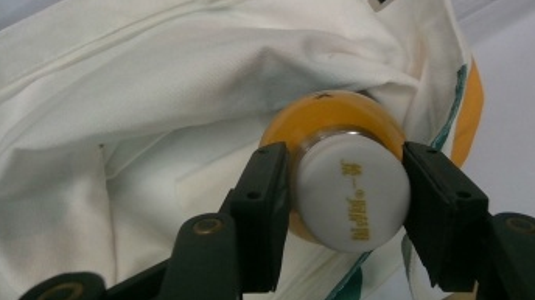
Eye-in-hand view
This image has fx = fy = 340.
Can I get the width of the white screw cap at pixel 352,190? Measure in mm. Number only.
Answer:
30
